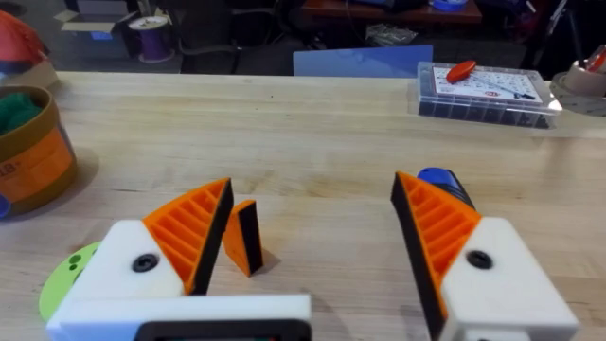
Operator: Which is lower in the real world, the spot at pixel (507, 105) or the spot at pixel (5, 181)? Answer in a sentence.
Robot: Of the spot at pixel (507, 105) and the spot at pixel (5, 181), the spot at pixel (507, 105) is lower.
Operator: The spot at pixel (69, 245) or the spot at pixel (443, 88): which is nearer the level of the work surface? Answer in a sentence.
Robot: Of the spot at pixel (69, 245) and the spot at pixel (443, 88), the spot at pixel (69, 245) is lower.
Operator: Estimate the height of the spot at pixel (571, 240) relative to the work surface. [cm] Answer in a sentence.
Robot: Measured up from the work surface, the spot at pixel (571, 240) is at 0.0 centimeters.
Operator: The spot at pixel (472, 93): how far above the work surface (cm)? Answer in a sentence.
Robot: Relative to the work surface, the height of the spot at pixel (472, 93) is 3.7 centimeters.
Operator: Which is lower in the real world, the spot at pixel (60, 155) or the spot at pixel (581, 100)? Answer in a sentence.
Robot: The one that's lower is the spot at pixel (581, 100).
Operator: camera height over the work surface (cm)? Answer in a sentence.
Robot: The camera is 28.7 centimeters above the work surface.
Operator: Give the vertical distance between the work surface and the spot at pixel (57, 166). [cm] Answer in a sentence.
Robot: Measured up from the work surface, the spot at pixel (57, 166) is at 3.7 centimeters.
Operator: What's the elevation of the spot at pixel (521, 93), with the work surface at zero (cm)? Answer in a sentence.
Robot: Relative to the work surface, the height of the spot at pixel (521, 93) is 3.7 centimeters.
